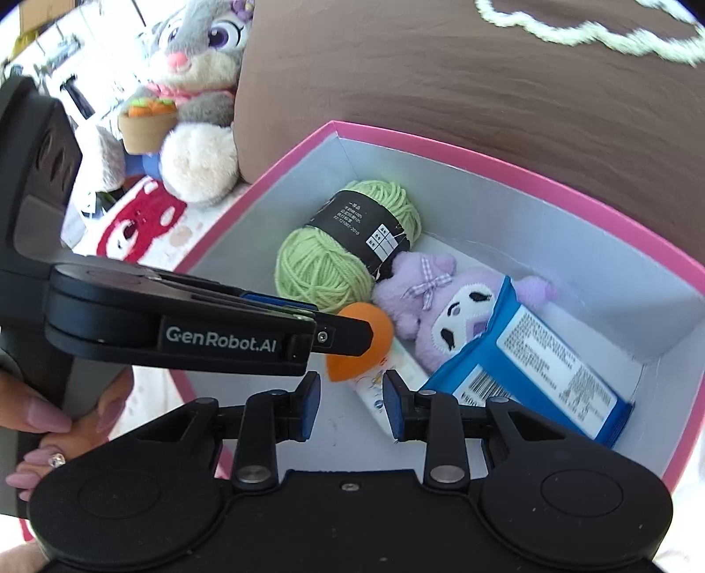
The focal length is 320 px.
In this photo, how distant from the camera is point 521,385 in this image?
0.156 m

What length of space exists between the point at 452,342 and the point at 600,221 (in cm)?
11.2

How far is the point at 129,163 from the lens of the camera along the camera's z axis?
0.404 m

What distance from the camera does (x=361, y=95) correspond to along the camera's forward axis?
0.689ft

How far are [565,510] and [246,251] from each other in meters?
0.247

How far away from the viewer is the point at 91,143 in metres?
0.328

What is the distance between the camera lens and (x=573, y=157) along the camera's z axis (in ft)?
0.419

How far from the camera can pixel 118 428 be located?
0.290 metres

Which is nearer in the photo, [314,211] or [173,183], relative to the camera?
[314,211]

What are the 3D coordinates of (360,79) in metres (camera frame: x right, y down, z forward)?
(0.008, -0.169, 0.203)

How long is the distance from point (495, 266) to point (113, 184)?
0.545 meters

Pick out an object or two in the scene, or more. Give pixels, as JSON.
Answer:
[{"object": "small white tube", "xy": [376, 388]}]

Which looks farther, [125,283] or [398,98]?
[398,98]

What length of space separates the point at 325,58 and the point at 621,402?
0.331 metres

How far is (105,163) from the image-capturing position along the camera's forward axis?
0.358 meters

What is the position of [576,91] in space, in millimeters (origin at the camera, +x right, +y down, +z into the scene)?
(110, -104, 105)

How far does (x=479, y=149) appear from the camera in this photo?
16.9 centimetres
